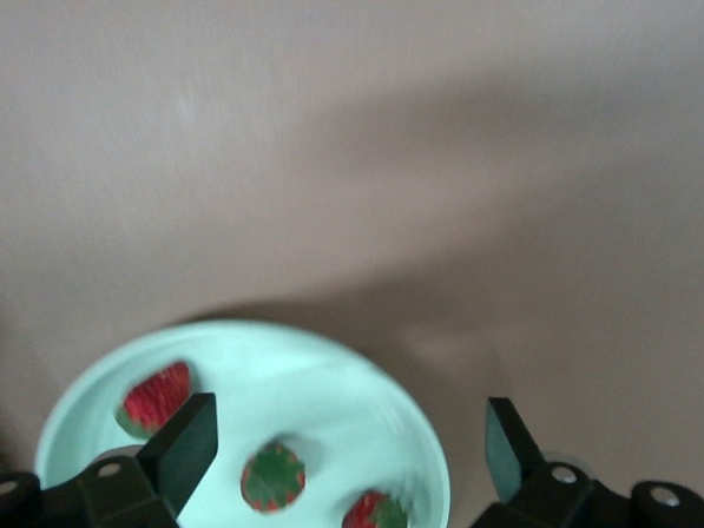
| the strawberry at pixel (x=153, y=401) along-axis offset from fingertips | 45 millimetres |
| forward reach from the fingertips to the plate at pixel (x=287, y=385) | 68 millimetres |
